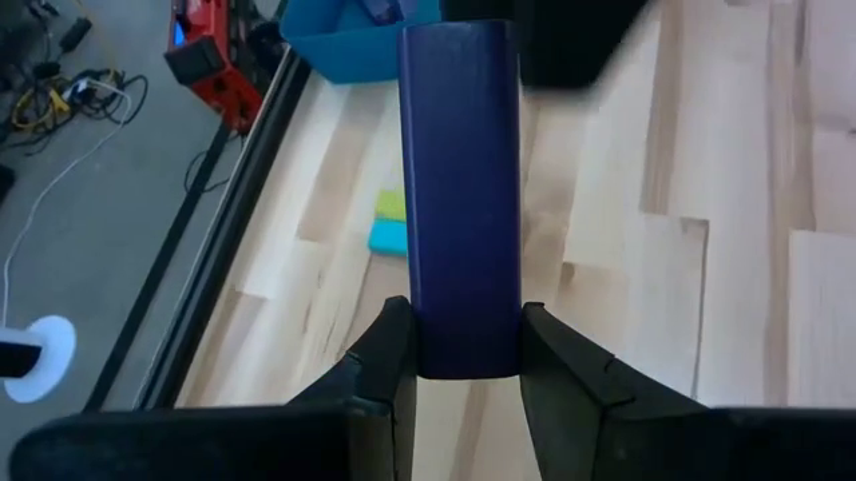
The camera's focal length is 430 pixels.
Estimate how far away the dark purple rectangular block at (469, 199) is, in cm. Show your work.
Real size: about 2.3 cm
Edge pixels: (407, 202), (518, 198)
Size in the image = sqrt((518 - 407)^2 + (202 - 198)^2) = 111 px
Depth = focal length * real size / size in the image = 430 * 2.3 / 111 = 8.9 cm
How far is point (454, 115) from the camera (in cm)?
8.6
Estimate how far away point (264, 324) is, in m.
0.348
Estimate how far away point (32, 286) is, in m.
1.689
